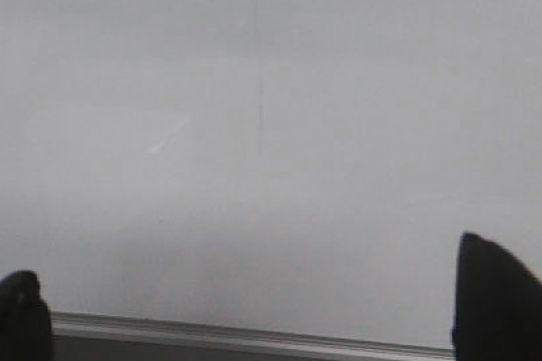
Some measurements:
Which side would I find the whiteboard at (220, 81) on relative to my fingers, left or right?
left

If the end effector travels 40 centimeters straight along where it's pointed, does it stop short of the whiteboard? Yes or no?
No.

